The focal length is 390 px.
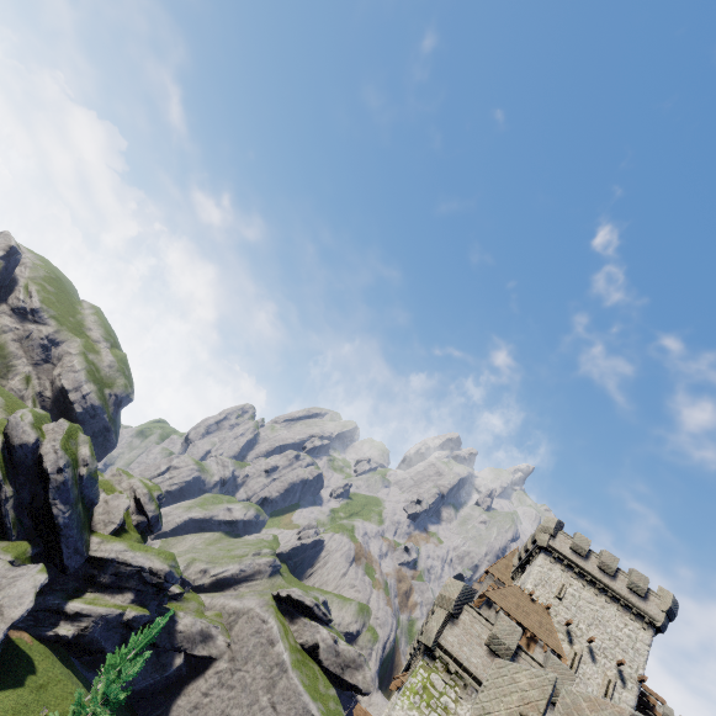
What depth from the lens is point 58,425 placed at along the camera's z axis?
4762 cm

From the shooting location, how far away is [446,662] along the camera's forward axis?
22.0 meters

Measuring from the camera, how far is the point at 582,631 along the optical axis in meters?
33.1

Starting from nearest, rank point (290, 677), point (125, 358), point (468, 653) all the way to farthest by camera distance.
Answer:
point (468, 653) → point (290, 677) → point (125, 358)

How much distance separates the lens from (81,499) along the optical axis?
47.4 m

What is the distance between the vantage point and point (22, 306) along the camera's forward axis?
6660 cm

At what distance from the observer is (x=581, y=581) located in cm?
3577

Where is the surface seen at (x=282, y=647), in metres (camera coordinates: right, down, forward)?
(-10.11, 39.18, 54.14)

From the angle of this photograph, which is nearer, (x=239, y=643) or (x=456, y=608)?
(x=456, y=608)

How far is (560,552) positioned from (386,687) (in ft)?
200

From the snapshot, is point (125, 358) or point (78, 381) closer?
point (78, 381)

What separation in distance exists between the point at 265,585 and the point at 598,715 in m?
77.8

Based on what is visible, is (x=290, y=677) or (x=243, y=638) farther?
(x=243, y=638)

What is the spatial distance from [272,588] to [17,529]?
43.7 metres

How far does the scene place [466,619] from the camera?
23139 millimetres

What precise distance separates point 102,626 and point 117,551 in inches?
298

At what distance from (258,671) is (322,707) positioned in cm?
952

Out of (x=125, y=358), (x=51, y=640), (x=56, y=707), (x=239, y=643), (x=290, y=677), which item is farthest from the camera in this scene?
(x=125, y=358)

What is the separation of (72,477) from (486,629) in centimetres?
4606

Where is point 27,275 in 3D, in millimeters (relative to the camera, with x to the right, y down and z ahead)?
(-59320, -14877, 71832)

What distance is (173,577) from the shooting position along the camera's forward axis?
166ft

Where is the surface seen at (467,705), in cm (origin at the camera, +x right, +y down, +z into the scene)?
(577, 1818, 2080)

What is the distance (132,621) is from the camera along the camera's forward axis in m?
46.9
